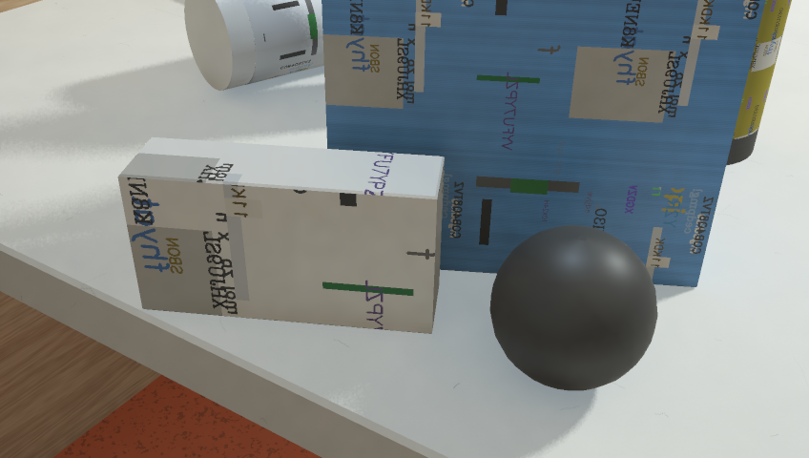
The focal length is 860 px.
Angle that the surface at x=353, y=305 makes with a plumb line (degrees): 0
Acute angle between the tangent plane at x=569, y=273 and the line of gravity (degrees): 55
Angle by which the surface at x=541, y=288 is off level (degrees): 50
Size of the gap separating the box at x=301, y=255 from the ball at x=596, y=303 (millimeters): 23
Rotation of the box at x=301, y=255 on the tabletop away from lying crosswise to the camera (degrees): 7
